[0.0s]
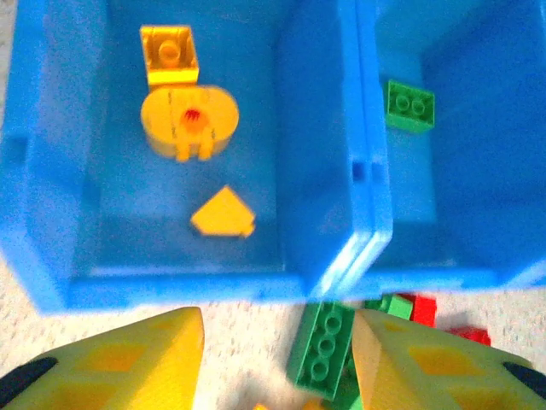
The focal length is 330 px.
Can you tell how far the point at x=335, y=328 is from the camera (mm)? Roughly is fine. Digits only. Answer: 239
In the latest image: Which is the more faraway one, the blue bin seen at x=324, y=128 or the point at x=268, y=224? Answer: point at x=268, y=224
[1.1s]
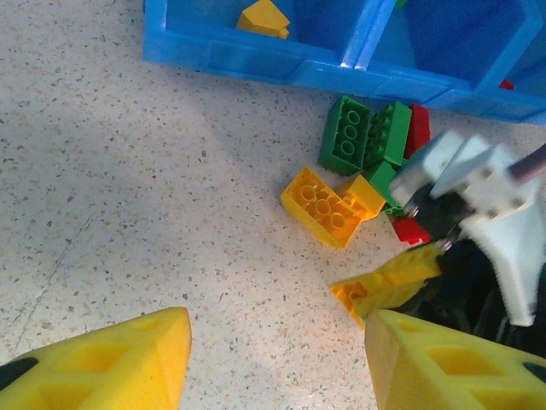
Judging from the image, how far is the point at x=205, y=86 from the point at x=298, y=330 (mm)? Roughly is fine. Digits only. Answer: 204
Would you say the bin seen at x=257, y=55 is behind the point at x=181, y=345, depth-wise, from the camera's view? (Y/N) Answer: Y.
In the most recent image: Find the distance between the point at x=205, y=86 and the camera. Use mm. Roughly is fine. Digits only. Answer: 268
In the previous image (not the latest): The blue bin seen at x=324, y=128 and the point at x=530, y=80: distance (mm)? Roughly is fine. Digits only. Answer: 165
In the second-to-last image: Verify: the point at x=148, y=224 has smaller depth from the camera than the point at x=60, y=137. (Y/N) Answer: N.
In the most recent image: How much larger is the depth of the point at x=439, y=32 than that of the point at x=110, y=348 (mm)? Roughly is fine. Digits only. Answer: 280
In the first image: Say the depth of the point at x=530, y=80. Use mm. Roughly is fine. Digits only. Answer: 231
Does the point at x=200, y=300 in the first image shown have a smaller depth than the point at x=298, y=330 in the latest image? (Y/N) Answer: Y.
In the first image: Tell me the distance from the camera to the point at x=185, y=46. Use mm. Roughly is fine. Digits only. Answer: 218
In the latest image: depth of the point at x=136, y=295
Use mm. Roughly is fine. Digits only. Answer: 211
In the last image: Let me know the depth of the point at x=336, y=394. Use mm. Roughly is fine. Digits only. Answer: 245
